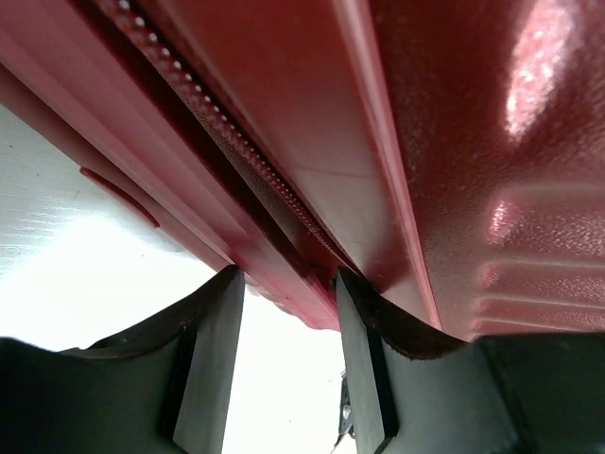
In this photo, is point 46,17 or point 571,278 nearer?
point 46,17

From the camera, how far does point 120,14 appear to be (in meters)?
0.06

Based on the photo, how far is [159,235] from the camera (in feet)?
0.64

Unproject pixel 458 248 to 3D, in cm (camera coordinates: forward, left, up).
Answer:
(9.6, -4.0, -0.4)

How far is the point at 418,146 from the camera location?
0.07m

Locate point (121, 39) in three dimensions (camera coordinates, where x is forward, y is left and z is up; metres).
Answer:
(0.065, 0.033, 0.034)

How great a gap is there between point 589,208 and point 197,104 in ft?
0.26

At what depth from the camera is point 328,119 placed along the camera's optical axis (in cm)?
6.8

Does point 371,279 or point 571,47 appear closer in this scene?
point 571,47

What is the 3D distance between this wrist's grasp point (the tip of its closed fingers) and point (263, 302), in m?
0.16

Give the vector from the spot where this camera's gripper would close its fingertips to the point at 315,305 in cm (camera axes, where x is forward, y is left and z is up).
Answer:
(2.1, -1.0, -1.7)

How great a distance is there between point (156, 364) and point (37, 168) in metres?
0.12

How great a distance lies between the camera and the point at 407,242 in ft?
0.33

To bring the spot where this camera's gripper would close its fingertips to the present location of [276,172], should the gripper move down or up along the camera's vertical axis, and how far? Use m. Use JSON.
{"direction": "up", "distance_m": 0.031}

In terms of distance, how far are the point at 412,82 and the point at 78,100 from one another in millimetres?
70

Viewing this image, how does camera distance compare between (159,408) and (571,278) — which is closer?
(159,408)

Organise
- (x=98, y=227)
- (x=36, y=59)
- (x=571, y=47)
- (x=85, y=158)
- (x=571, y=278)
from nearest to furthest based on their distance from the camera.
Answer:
(x=571, y=47) < (x=36, y=59) < (x=571, y=278) < (x=85, y=158) < (x=98, y=227)

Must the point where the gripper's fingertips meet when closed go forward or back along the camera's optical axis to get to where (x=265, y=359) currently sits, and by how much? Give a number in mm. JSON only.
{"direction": "forward", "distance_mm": 158}

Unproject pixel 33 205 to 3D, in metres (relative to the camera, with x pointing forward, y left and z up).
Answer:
(0.137, 0.102, 0.010)

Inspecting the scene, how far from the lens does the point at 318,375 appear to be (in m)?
0.42

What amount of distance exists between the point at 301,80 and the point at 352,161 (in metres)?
0.02

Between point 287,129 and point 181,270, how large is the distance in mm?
159

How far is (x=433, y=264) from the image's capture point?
109 mm

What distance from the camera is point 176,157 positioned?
0.09 metres

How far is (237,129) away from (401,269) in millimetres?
68

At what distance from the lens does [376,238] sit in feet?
0.34

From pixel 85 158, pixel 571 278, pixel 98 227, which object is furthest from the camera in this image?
pixel 98 227
